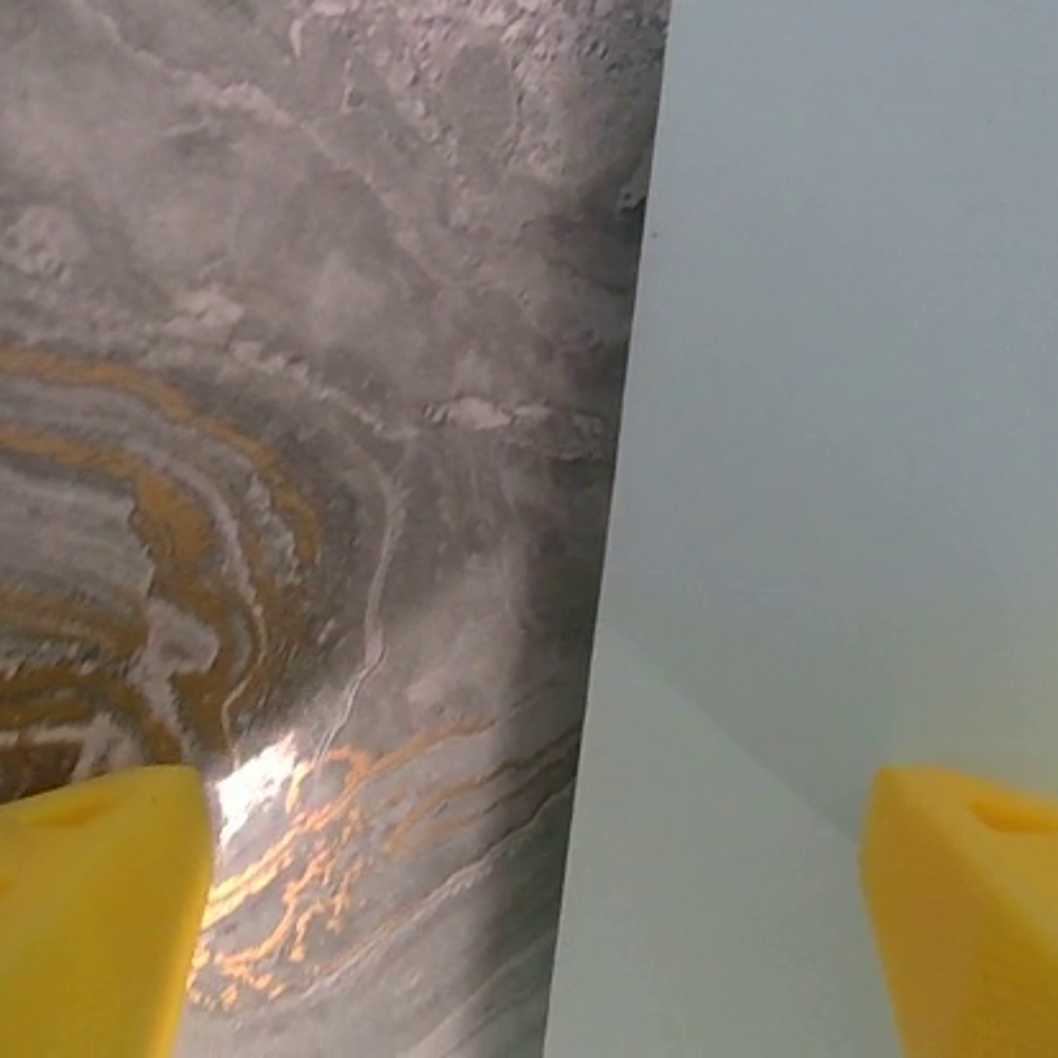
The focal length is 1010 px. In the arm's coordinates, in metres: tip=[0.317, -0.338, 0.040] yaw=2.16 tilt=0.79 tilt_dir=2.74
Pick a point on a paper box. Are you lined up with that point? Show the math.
Paper box: at (969, 343)
Where the gripper would land, going straight down: (396, 753)
Gap right in the picture ≈ 0.034 m
Gap up in the picture ≈ 0.044 m
Picture right, in the arm's axes = (cos(yaw), sin(yaw)) = (cos(2.16), sin(2.16)) = (-0.556, 0.831)
Picture up, in the arm's axes = (-sin(yaw), cos(yaw)) = (-0.831, -0.556)
Move = gap right * picture right + gap up * picture up = 0.034 * (-0.556, 0.831) + 0.044 * (-0.831, -0.556) = (-0.055, 0.004) m
Target = tip + move = (0.317, -0.338) + (-0.055, 0.004) = (0.262, -0.334) m
Distance to move = sqrt((-0.055)^2 + 0.004^2) = 0.055 m
Lined up (within 0.02 m)? 0.055 >= 0.02, so no
